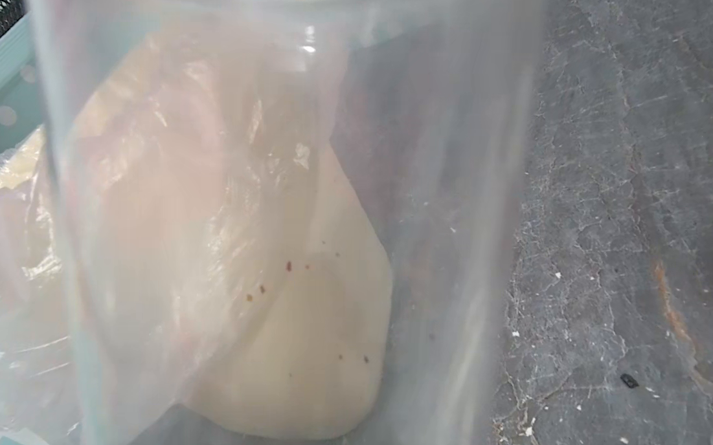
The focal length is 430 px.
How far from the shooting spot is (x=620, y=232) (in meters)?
0.343

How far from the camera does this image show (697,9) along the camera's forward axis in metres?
0.458

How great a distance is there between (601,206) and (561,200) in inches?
1.11

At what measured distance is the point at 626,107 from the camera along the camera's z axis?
16.51 inches

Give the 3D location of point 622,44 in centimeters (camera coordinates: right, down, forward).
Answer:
(25.1, -16.0, 47.3)

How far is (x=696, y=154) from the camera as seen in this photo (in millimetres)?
359

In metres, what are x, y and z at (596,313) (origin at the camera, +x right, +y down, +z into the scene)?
(0.154, 0.057, 0.312)

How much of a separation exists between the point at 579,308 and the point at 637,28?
306mm

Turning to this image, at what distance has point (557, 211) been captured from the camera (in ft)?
1.237

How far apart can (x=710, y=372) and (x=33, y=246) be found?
336 mm

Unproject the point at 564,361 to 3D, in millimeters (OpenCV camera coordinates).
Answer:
(131, 85, 300)

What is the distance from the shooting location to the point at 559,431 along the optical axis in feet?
0.901

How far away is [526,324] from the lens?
326 mm

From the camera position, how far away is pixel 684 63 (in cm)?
42.2

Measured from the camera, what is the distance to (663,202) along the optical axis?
1.130 ft
